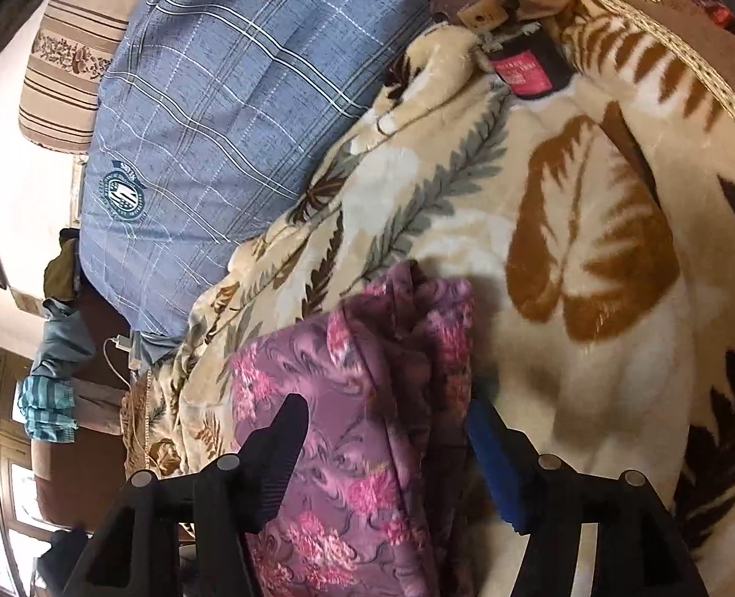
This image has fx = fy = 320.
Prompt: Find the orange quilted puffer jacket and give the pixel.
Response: Not found

Prompt: Please determine how far apart the spot at [543, 521] and the blue checked pillow @ [212, 98] are. Answer in cm. Just the number.
Response: 47.1

Prompt: Is a cream leaf-print blanket visible? Return a boolean.
Response: True

